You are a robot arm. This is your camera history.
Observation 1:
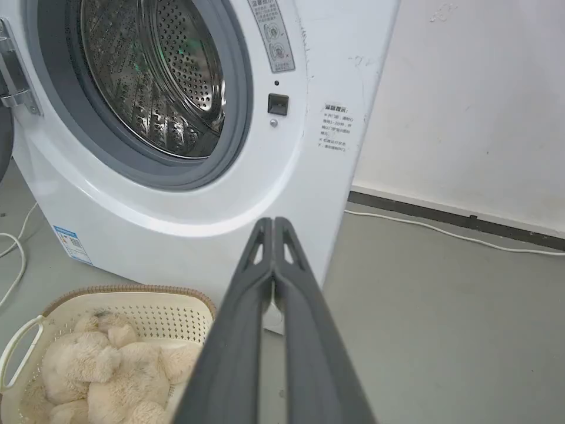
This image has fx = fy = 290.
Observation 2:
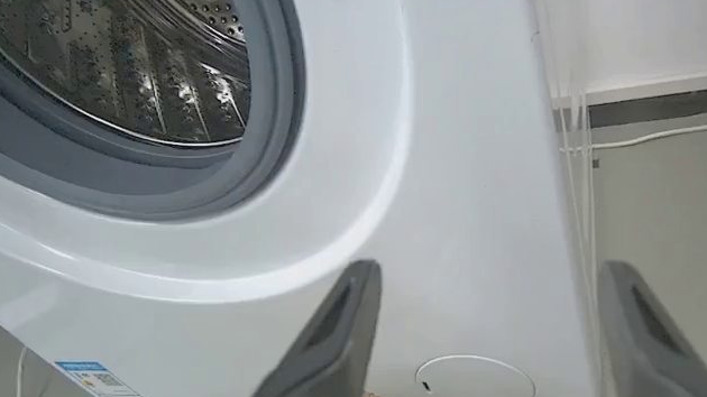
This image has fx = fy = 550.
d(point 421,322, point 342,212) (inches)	4.5
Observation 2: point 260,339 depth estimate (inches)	20.8
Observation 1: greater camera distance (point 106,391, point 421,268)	point 421,268
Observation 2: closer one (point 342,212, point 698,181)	point 342,212
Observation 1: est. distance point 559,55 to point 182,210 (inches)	32.7
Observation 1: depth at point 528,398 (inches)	21.8
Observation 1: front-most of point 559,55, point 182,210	point 182,210
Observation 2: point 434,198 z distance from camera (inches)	13.9
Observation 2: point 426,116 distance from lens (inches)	12.4
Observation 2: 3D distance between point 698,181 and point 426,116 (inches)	22.9
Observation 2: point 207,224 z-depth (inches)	18.5
